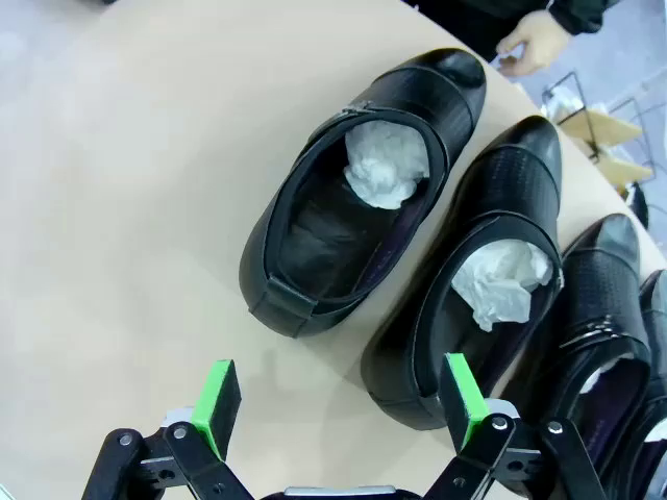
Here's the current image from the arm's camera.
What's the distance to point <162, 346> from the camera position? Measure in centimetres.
23.6 cm
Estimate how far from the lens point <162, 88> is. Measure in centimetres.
26.3 cm
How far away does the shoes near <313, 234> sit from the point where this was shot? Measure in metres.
0.234 m
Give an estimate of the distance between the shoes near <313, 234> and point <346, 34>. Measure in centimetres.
19.6 cm
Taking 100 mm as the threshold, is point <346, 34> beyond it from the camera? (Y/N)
Y
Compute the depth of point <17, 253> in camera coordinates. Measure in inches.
8.8 in
